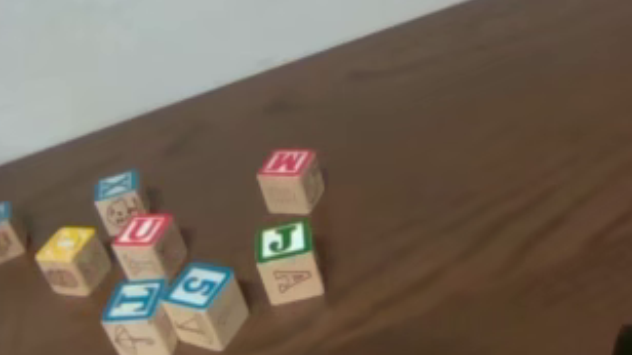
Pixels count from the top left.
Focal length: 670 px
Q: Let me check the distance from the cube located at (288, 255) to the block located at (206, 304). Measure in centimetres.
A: 4.9 centimeters.
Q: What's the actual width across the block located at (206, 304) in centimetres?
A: 4.1 centimeters.
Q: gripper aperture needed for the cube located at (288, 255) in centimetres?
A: 3.0 centimeters.
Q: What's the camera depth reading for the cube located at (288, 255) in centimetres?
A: 34.3 centimeters.
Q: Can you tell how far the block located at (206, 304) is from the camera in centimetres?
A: 32.7 centimeters.
